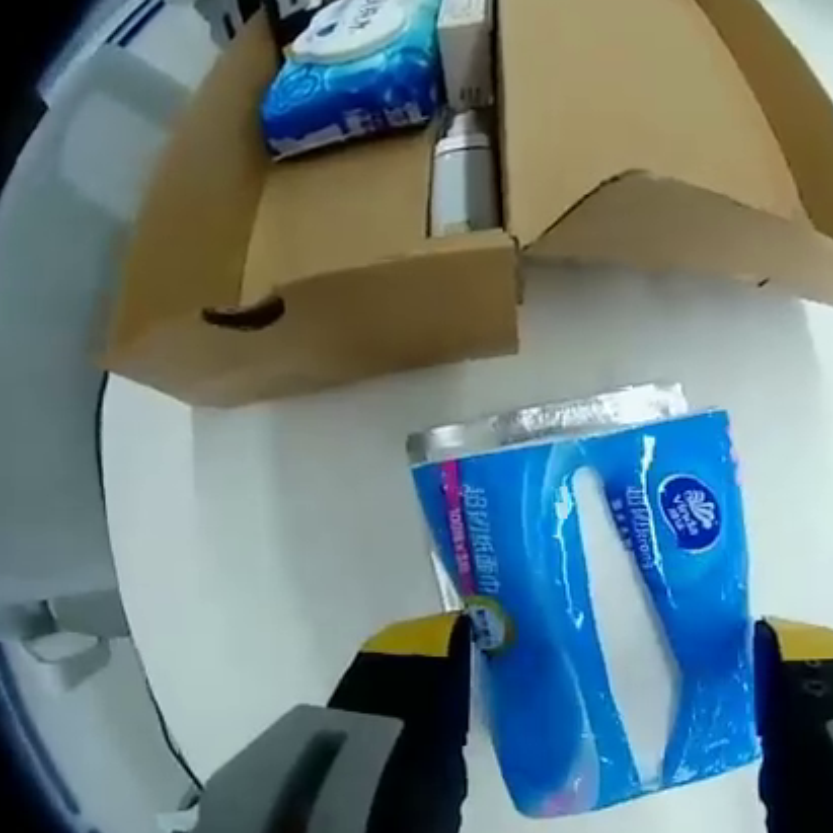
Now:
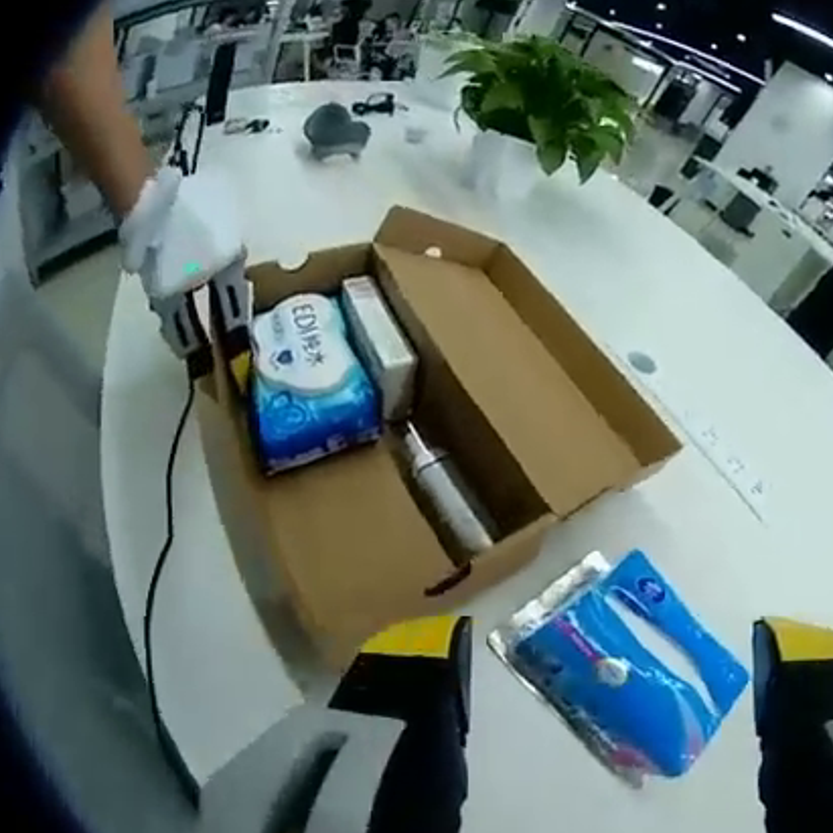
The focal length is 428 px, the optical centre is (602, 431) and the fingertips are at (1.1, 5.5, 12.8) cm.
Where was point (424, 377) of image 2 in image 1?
[497, 48]
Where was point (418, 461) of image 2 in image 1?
[441, 146]
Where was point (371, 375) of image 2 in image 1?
[438, 47]
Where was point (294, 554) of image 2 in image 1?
[258, 246]
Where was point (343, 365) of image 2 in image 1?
[387, 30]
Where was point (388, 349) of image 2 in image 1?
[455, 10]
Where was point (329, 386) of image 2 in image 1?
[354, 50]
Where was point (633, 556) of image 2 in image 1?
[709, 420]
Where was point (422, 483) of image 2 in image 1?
[433, 172]
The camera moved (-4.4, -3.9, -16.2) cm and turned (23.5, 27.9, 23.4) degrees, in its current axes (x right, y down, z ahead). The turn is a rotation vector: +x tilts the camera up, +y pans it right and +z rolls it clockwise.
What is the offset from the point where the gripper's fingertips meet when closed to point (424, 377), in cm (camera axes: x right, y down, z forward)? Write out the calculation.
Same point in image 1: (497, 48)
Lens distortion: too large to triangulate
Estimated depth ≈ 29.2 cm
Right of the camera ≈ -13.0 cm
Down from the camera ≈ -3.9 cm
Offset = (right, down, depth) - fingertips = (-13.0, -3.9, 29.2) - (1.1, 5.5, 12.8) = (-14.1, -9.4, 16.4) cm
Would the fingertips close on that exact spot? no
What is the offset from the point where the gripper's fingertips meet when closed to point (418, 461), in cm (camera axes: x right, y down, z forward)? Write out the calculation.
Same point in image 1: (441, 146)
Lens distortion: too large to triangulate
Estimated depth ≈ 28.2 cm
Right of the camera ≈ -13.0 cm
Down from the camera ≈ 2.1 cm
Offset = (right, down, depth) - fingertips = (-13.0, 2.1, 28.2) - (1.1, 5.5, 12.8) = (-14.1, -3.4, 15.4) cm
Would the fingertips close on that exact spot? no
